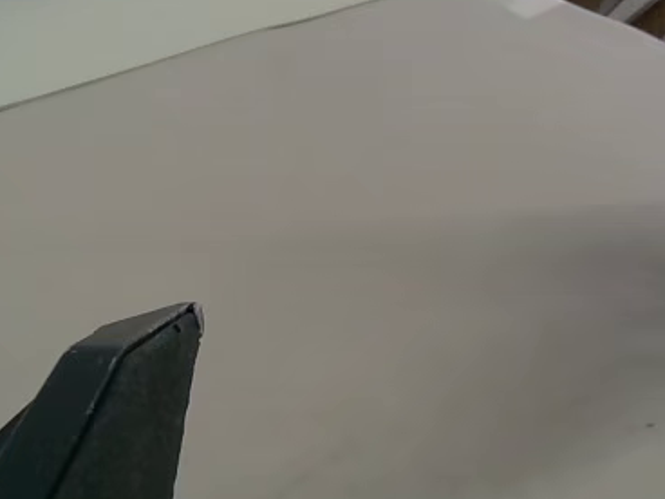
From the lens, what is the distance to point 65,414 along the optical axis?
6.8 cm

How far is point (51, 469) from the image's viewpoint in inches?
2.46

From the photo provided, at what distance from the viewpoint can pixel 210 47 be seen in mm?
358

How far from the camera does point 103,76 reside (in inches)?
12.00

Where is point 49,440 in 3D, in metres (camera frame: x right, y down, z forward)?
(-0.026, 0.017, 0.065)

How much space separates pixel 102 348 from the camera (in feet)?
0.253

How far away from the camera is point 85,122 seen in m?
0.273

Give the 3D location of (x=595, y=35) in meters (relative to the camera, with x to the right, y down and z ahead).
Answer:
(0.215, -0.175, 0.579)

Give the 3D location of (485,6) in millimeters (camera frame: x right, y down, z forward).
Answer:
(120, -190, 562)

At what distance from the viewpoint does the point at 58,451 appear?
0.211 ft

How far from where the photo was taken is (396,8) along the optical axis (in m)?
0.495

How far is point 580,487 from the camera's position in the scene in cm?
17.9
